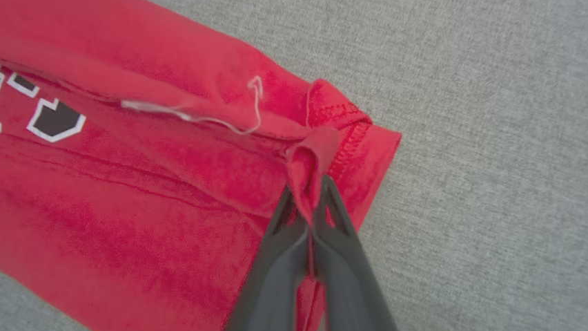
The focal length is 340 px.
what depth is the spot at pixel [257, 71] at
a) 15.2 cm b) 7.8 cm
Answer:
a)
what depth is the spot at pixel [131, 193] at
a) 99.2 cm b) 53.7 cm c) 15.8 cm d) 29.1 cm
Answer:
c)
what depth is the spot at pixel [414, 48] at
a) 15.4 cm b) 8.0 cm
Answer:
a)
